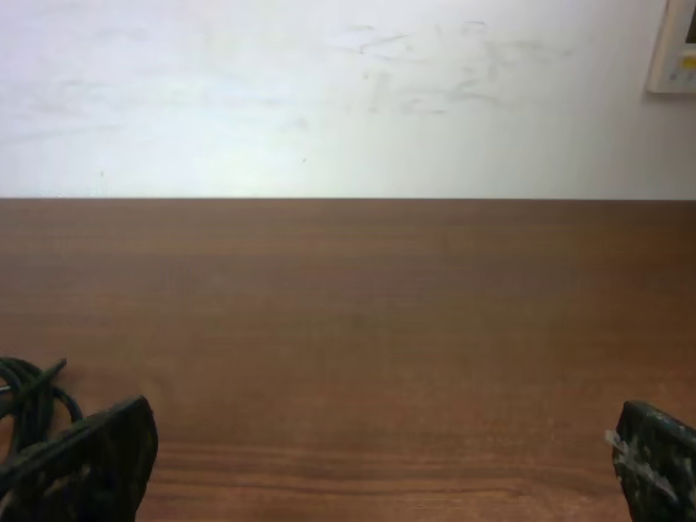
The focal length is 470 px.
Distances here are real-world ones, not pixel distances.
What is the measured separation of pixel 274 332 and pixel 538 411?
0.210 m

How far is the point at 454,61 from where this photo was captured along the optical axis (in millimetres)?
533

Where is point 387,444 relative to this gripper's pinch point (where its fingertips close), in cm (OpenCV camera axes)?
(1.7, 7.9, 19.7)

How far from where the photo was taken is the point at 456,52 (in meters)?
0.528

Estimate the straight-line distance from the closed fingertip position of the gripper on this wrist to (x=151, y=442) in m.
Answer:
0.047

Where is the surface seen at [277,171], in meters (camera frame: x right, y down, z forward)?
(-0.089, -0.115, 0.616)

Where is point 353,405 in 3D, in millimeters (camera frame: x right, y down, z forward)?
(4, 98, 321)

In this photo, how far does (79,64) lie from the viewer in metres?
0.567

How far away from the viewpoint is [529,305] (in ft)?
1.342

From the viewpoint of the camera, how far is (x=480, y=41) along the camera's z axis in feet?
1.707

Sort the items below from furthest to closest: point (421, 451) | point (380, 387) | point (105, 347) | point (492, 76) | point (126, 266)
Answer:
1. point (492, 76)
2. point (126, 266)
3. point (105, 347)
4. point (380, 387)
5. point (421, 451)

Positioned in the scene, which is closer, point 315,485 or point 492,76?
point 315,485

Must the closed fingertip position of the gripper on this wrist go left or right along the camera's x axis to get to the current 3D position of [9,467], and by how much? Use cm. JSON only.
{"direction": "left", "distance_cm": 5.5}

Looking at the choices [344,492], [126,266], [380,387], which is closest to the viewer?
[344,492]

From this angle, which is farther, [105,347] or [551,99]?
[551,99]

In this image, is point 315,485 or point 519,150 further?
point 519,150

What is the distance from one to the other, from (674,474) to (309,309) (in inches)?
13.97

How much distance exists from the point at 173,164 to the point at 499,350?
46.9cm

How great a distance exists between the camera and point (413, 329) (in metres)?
0.386

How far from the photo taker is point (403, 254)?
0.495 m

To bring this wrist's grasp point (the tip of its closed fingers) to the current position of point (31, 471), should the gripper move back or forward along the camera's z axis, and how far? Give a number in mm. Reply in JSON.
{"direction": "back", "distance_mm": 26}

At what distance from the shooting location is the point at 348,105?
0.566 m

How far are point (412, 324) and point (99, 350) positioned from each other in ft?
0.814

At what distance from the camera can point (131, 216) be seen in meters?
0.599

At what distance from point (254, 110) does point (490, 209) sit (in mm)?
316

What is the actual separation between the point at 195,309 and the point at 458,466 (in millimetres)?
260

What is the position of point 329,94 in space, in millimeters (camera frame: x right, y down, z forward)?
(-20, -197, 562)
